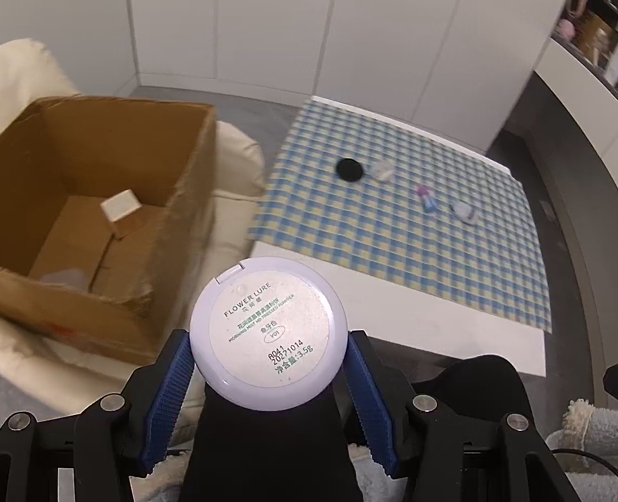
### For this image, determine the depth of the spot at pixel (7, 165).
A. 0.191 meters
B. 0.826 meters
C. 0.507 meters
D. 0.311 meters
D. 0.311 meters

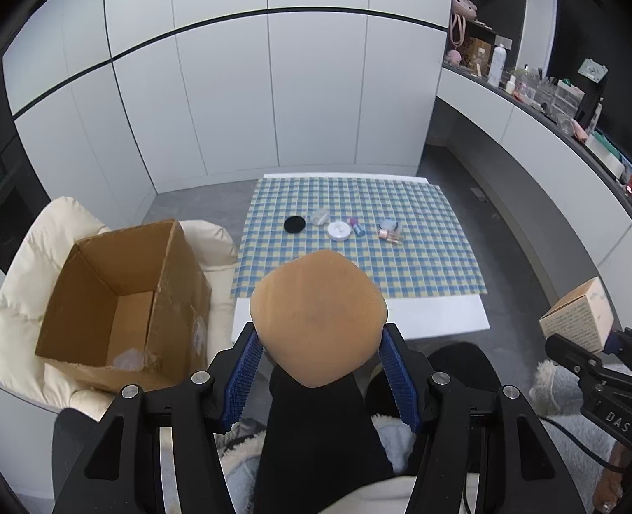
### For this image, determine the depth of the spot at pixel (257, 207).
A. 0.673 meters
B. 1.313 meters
A. 0.673 meters

